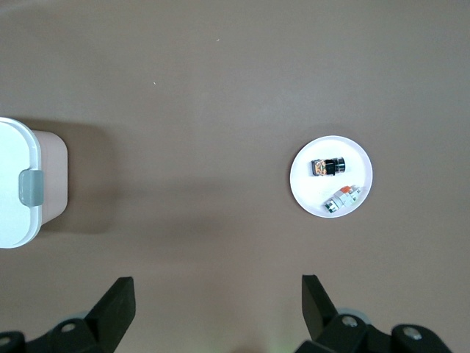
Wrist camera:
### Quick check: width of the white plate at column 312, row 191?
18 cm

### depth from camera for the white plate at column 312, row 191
65 cm

